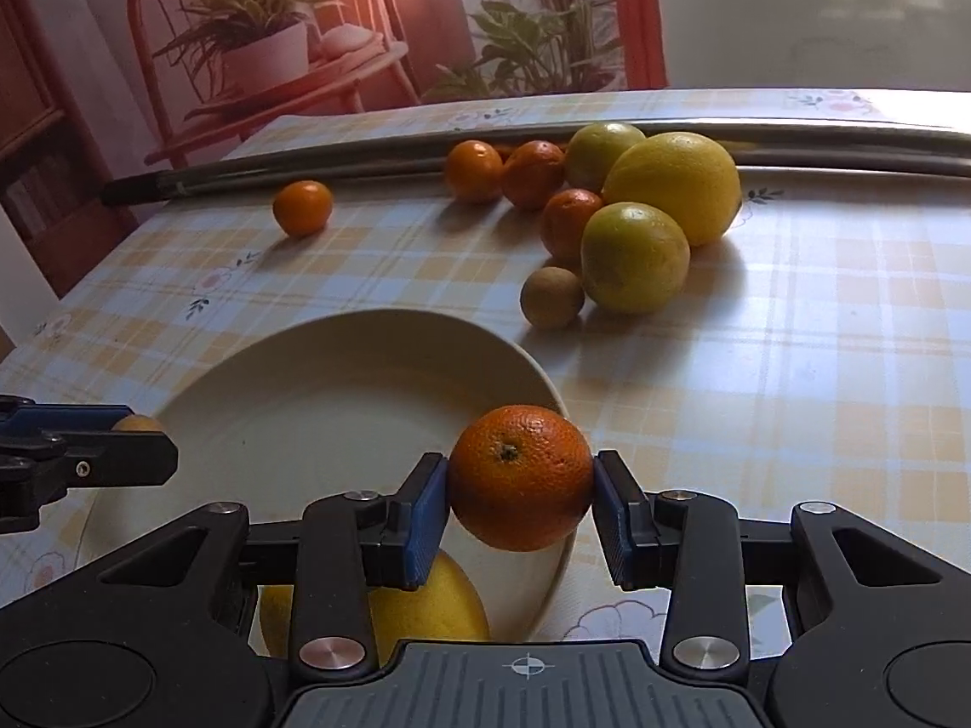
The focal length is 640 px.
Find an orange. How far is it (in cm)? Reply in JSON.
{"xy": [518, 477], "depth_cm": 12.9}
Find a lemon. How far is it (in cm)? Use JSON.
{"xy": [684, 174], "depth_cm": 26.9}
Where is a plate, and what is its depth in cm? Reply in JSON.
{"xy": [334, 405], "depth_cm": 26.5}
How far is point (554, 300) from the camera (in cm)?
27.0
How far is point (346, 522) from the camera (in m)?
0.089
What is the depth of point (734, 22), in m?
1.232
